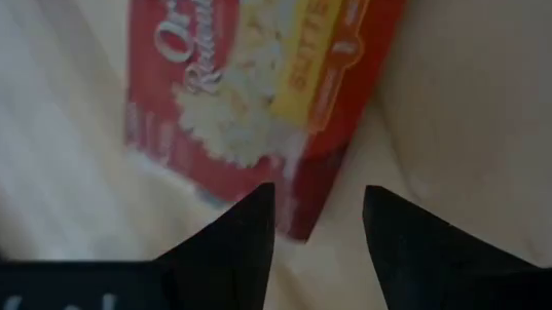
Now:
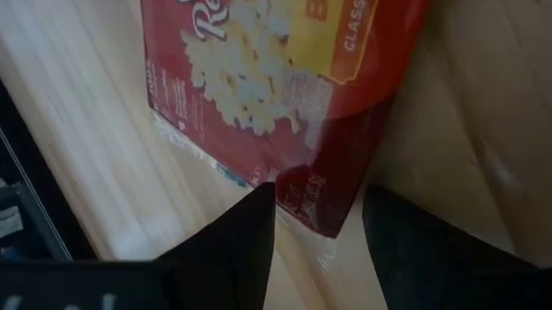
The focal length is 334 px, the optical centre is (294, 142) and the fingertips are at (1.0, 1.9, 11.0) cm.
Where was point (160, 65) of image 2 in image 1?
[145, 108]
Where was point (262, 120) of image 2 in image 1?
[247, 156]
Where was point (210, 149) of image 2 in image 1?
[192, 179]
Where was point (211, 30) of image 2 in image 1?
[202, 87]
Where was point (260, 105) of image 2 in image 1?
[246, 145]
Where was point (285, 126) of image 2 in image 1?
[265, 162]
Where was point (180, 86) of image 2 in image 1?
[166, 128]
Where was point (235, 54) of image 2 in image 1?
[226, 107]
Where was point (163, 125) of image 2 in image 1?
[140, 158]
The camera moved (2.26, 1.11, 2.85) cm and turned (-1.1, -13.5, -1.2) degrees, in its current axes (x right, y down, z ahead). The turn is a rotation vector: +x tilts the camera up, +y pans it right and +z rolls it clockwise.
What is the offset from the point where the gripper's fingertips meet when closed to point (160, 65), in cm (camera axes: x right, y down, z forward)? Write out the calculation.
In image 1: (145, 108)
Lens distortion: small
With the camera's turn undone = (145, 108) rotated by (1.1, 13.5, 1.2) degrees = (232, 102)
Shift in x = 232 - 160 = 72 px
Pixels from centre = 232 - 294 = -62 px
Depth = (focal length · move right - pixels from centre · move ahead) / shift = (334 · 2.26 - (-62) · 2.85) / 72 = (754.84 - (-176.7)) / 72 = 931.54 / 72 = 12.9 cm
Right of the camera = (x - centre x) · depth / focal length = (160 - 294) · 12.9 / 334 = -5.2 cm
Down from the camera = (y - centre y) · depth / focal length = (65 - 142) · 12.9 / 334 = -3.0 cm
Offset = (right, down, depth) - fingertips = (-5.2, -3.0, 12.9) - (1.0, 1.9, 11.0) = (-6.2, -4.9, 1.9) cm
Would closing now pinch that exact spot? no
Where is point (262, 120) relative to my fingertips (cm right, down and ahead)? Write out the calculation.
In image 1: (247, 156)
Lens distortion: small
With the camera's turn undone = (247, 156) rotated by (1.1, 13.5, 1.2) degrees = (326, 149)
Shift in x = 326 - 262 = 64 px
Pixels from centre = 326 - 294 = 32 px
Depth = (focal length · move right - pixels from centre · move ahead) / shift = (334 · 2.26 - 32 · 2.85) / 64 = (754.84 - 91.2) / 64 = 663.64 / 64 = 10.4 cm
Right of the camera = (x - centre x) · depth / focal length = (262 - 294) · 10.4 / 334 = -1.0 cm
Down from the camera = (y - centre y) · depth / focal length = (120 - 142) · 10.4 / 334 = -0.7 cm
Offset = (right, down, depth) - fingertips = (-1.0, -0.7, 10.4) - (1.0, 1.9, 11.0) = (-2.0, -2.6, -0.6) cm
Would closing now pinch that exact spot? no
